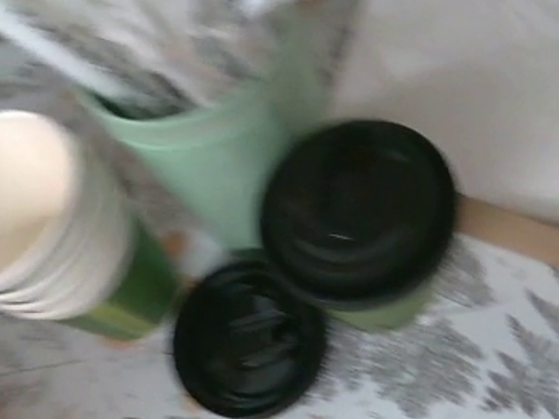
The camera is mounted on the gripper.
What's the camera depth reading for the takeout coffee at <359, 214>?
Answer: about 26.1 centimetres
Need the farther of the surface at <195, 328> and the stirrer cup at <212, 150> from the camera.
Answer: the surface at <195, 328>
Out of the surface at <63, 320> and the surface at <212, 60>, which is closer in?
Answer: the surface at <212, 60>
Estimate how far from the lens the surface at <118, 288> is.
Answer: about 31.5 centimetres
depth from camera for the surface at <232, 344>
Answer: about 35.9 centimetres
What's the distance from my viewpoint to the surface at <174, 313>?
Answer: about 36.3 centimetres
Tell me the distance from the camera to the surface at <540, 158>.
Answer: about 34.0 centimetres
